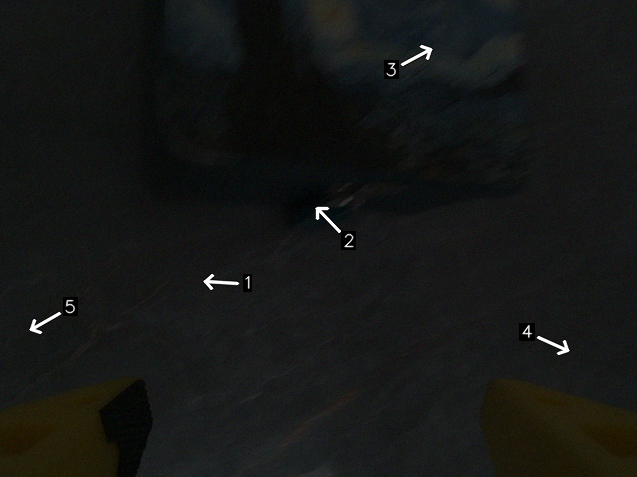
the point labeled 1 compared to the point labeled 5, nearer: The point labeled 5.
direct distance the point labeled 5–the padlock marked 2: 128 mm.
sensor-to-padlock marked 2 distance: 194 mm.
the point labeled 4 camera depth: 323 mm.
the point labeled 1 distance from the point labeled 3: 144 mm.
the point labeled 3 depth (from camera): 179 mm.
